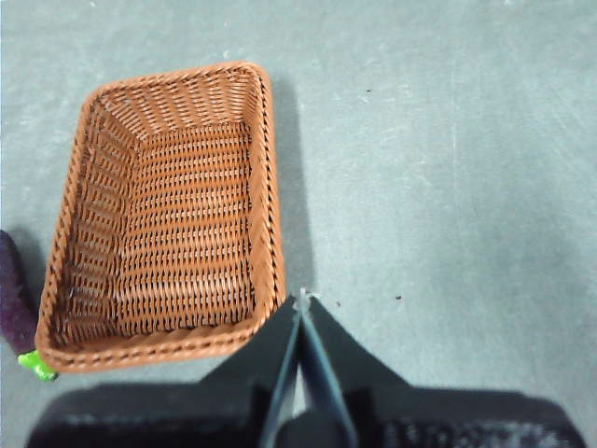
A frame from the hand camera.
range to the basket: 39.1cm
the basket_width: 18.7cm
